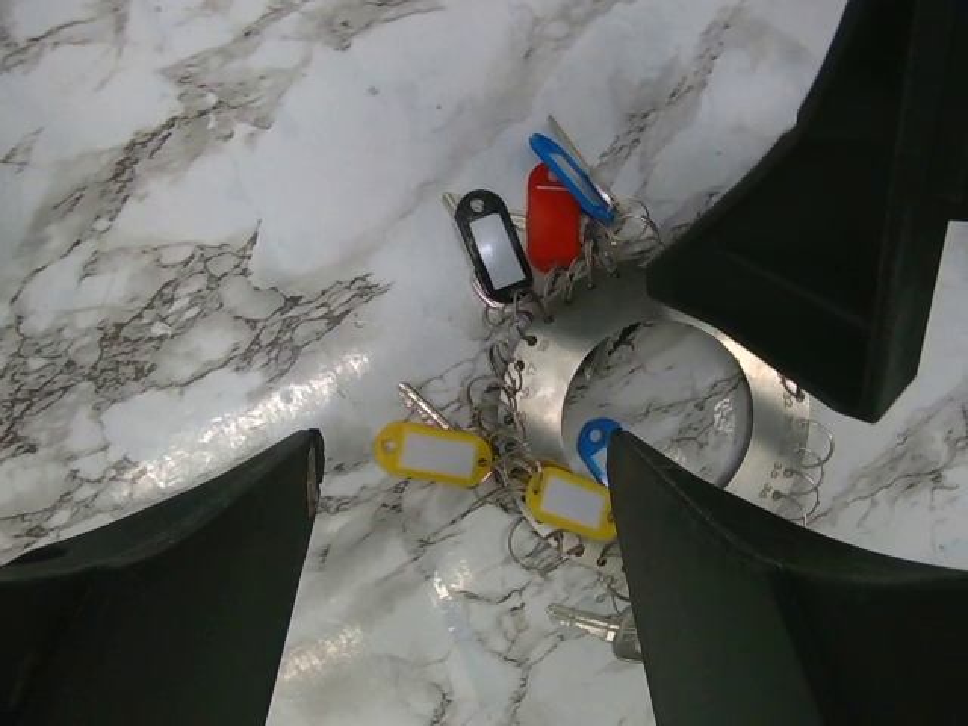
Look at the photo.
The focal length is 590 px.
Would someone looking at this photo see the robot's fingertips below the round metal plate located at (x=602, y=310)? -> Yes.
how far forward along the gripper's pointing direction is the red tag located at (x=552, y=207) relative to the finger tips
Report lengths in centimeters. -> 13.1 cm along the approach axis.
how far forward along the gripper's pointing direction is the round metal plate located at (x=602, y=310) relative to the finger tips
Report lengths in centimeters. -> 9.5 cm along the approach axis.
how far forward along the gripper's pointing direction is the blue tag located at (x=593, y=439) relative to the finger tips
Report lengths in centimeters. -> 6.1 cm along the approach axis.
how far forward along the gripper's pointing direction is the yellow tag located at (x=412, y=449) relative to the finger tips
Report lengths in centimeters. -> 5.1 cm along the approach axis.
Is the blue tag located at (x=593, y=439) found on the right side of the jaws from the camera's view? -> yes
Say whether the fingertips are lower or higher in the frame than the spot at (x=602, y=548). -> The fingertips are higher in the frame.
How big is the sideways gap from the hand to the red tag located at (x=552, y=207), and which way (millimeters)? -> Close to 34 mm right.
